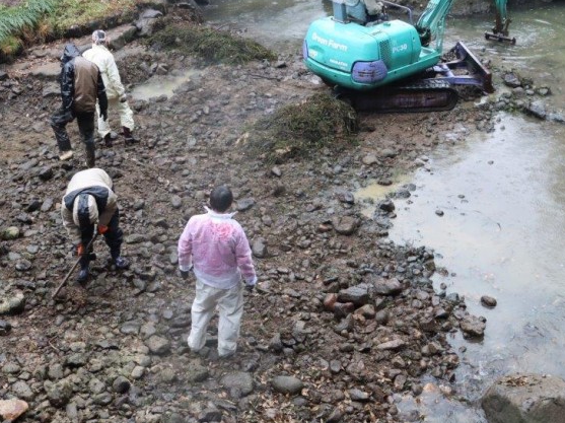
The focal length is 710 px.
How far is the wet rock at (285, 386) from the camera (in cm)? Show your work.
Edges: (270, 384), (303, 385)
Actual size ≈ 30.9 cm
Apparent size = √((303 - 270)² + (385 - 384)²) = 33 px
Distance = focal length × actual size / apparent size = 710 × 30.9 / 33 = 664.8 cm
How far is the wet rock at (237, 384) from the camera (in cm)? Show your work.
Edges: (221, 384), (254, 384)
Actual size ≈ 30.7 cm
Apparent size = 254 - 221 = 33 px
Distance = focal length × actual size / apparent size = 710 × 30.7 / 33 = 660.5 cm
